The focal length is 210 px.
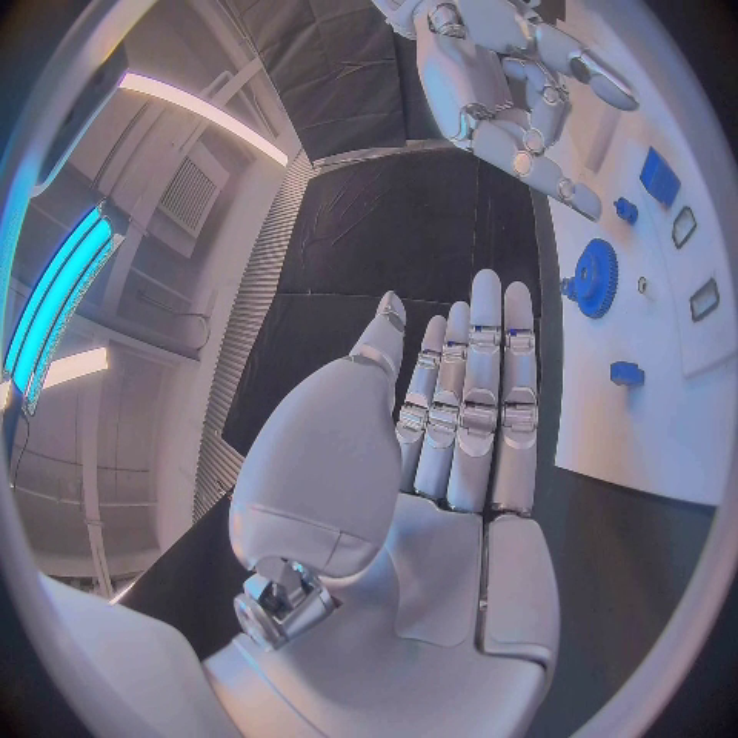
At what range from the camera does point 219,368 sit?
50.40 inches

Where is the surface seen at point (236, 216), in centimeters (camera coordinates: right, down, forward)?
(-124.0, -113.0, 143.5)

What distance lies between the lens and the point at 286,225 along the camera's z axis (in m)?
1.249

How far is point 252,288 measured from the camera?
1.270 meters

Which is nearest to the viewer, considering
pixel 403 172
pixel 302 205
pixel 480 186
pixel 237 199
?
pixel 480 186

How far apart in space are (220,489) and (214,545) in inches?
22.95

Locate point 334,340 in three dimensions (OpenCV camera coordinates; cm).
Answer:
(-17.1, -11.2, 89.7)

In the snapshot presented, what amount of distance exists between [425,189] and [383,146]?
48.3 centimetres

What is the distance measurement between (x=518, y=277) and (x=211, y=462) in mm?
1928

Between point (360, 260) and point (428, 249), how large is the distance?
0.314 metres

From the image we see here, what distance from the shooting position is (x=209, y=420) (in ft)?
4.039

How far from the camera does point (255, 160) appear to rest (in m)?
1.500

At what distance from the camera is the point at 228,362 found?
1.239m

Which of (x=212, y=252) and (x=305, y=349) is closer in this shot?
(x=305, y=349)

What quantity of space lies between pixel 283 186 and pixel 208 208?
768mm

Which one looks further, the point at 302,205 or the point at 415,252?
the point at 302,205

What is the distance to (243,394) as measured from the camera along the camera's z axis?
1072 mm

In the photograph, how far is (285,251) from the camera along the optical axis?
1188mm

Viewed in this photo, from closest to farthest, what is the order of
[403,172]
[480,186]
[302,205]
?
[480,186] < [403,172] < [302,205]

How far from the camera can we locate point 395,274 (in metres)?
0.837

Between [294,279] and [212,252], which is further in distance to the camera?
[212,252]

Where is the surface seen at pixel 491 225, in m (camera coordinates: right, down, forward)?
(0.484, -0.484, 0.695)

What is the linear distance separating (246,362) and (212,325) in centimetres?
62.3
